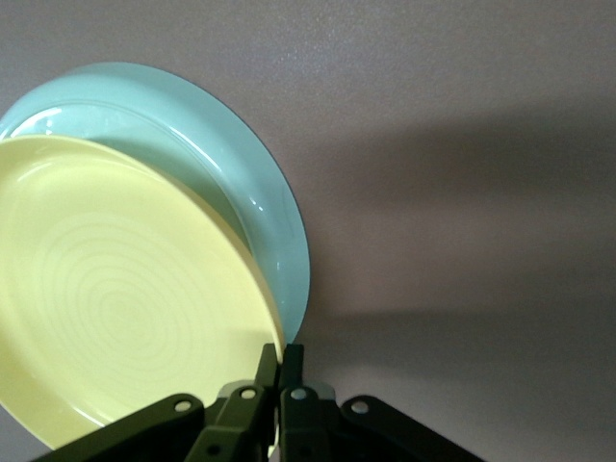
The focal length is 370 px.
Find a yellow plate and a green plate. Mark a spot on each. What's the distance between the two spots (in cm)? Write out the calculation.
Yellow plate: at (116, 308), depth ≈ 18.9 cm
Green plate: at (213, 155), depth ≈ 14.6 cm
Difference across the image ≈ 9.2 cm
Depth difference = 18.9 − 14.6 = 4.3 cm
Straight-line distance = √(difference across the image² + depth difference²) = √(9.2² + 4.3²) = 10.2 cm
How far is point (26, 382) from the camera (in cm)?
21.2
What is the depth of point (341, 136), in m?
0.143
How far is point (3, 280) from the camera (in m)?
0.201
